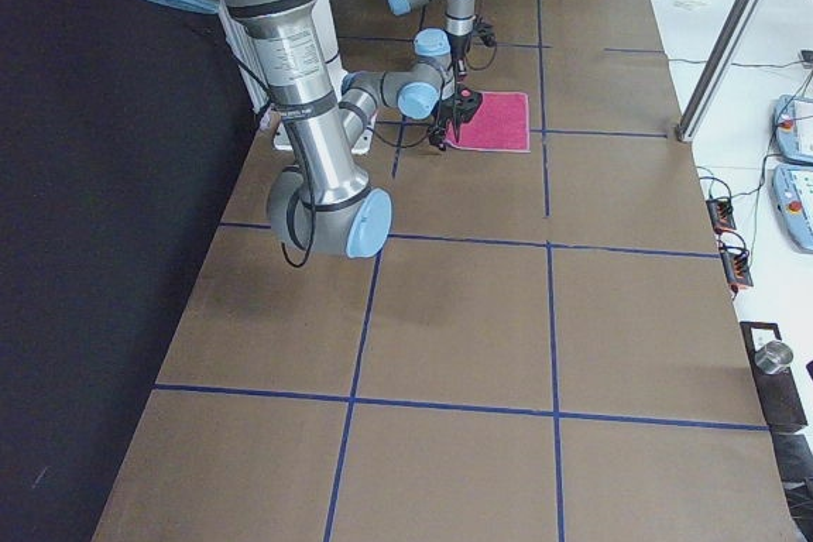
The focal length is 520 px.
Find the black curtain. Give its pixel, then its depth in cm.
(129, 120), 101.7 cm
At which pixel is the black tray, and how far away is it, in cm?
(778, 400), 106.1 cm
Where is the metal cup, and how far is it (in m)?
(775, 356), 1.094 m
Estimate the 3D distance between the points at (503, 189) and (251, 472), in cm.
84.7
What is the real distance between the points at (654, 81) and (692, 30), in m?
0.527
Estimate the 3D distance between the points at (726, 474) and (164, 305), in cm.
124.5
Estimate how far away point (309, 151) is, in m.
0.765
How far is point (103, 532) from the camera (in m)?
0.891
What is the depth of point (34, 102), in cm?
77.6
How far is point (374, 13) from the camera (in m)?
1.800
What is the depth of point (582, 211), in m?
1.302
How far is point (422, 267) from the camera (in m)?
1.201
